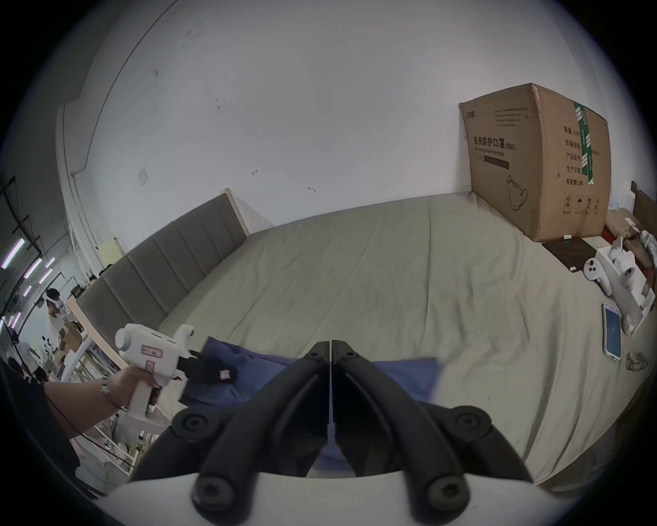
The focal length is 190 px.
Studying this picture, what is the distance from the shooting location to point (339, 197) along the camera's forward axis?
1.103 meters

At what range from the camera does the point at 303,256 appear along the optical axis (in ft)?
2.478

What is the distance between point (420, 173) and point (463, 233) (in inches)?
20.96

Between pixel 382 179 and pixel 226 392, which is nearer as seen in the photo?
pixel 226 392

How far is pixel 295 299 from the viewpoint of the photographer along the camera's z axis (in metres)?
0.539

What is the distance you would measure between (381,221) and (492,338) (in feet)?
2.166

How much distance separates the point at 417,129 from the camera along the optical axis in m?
0.783

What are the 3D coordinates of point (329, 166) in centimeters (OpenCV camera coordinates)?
(0.5, -54.4, 101.2)

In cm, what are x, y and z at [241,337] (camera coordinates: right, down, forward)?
(-23.4, 19.9, 46.7)

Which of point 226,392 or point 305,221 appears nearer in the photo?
point 226,392

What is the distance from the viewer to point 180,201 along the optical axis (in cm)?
136.6

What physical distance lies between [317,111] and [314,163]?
0.307 m

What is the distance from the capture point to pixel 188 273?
2.823 feet

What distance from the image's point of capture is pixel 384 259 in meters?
0.572

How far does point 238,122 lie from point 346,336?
4.308ft

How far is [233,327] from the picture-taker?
50.8cm

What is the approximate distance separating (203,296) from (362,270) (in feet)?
2.281

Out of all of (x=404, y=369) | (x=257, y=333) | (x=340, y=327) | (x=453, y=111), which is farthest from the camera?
(x=453, y=111)

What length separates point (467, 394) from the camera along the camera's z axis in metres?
0.204

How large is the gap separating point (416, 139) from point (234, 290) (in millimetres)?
1127

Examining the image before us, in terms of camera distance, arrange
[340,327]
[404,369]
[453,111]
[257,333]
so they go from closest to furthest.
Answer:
[404,369], [340,327], [257,333], [453,111]

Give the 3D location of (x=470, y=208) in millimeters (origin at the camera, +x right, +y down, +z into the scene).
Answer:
(629, -242, 691)
